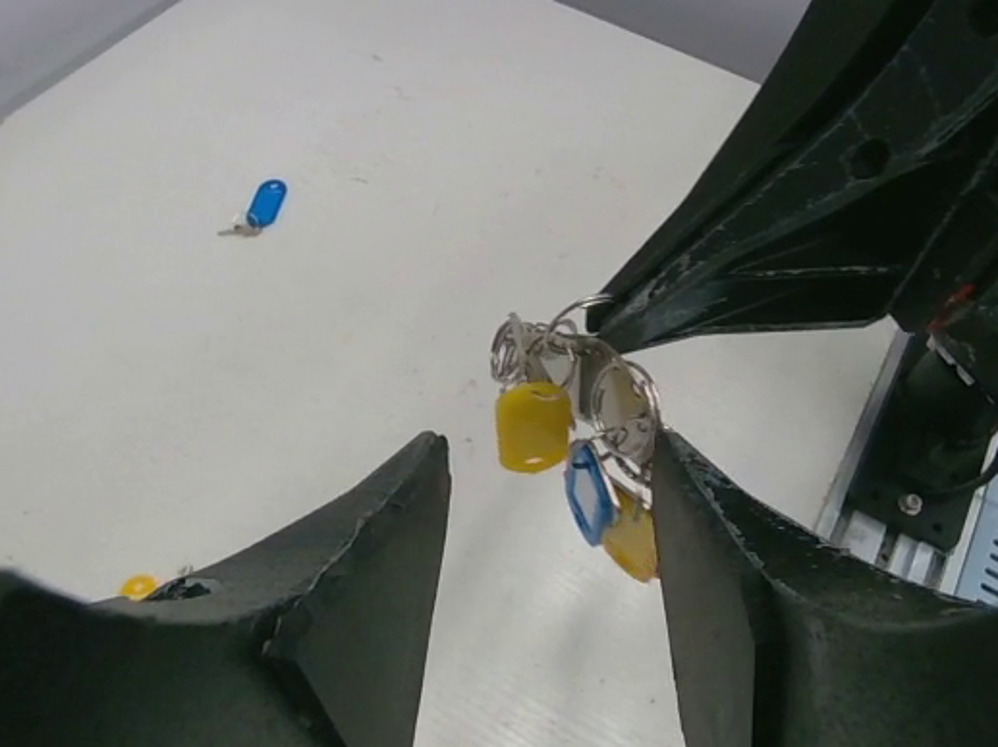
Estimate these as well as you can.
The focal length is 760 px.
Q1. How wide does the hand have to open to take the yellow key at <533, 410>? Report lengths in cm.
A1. 2.0

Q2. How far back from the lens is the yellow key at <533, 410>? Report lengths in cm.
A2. 20.1

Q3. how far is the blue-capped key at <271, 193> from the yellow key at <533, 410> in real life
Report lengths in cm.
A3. 45.5

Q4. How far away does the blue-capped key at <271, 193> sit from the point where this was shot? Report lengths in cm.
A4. 58.0

